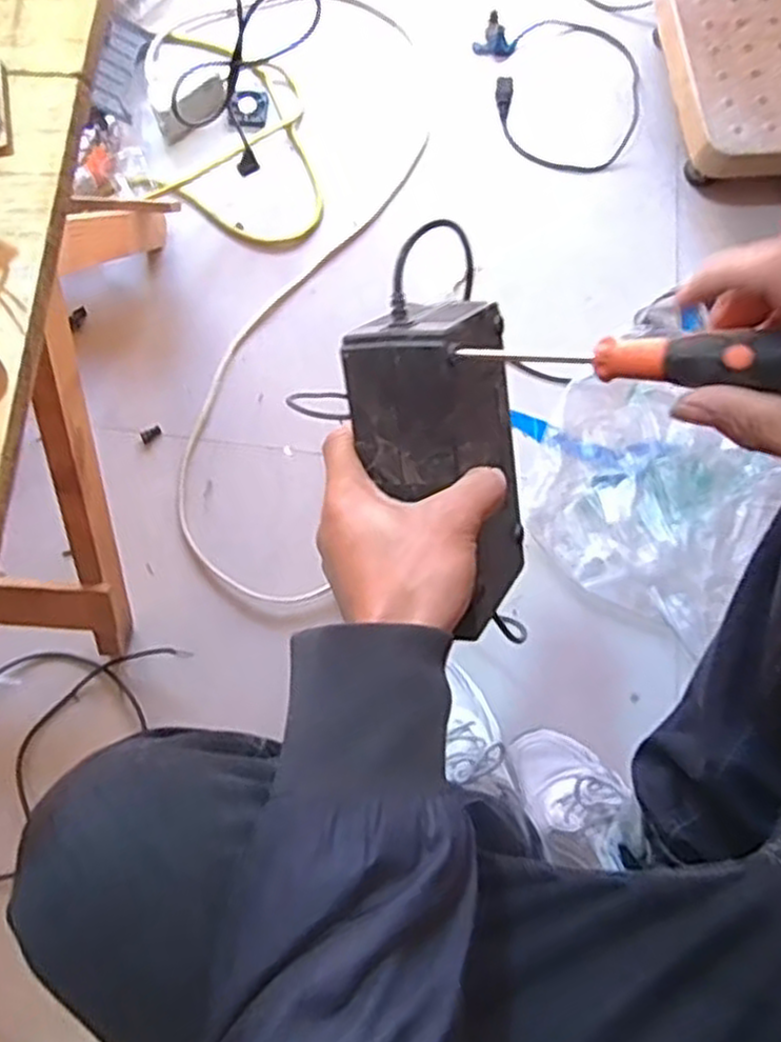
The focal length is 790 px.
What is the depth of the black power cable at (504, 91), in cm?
108.7
